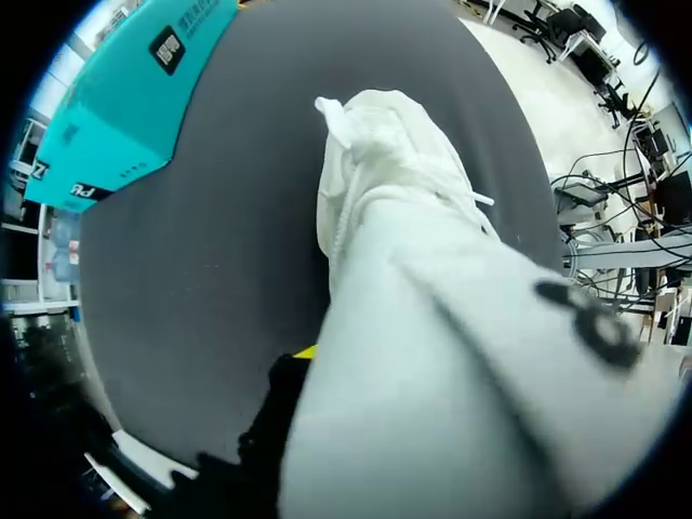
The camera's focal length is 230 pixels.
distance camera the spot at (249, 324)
16.4 cm.
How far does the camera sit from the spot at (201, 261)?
16.6 cm.
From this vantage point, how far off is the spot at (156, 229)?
16.7 cm.
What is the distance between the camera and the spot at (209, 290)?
16.5 cm.
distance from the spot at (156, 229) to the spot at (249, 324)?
14.2 cm.
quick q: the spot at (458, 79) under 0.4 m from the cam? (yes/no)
Yes.
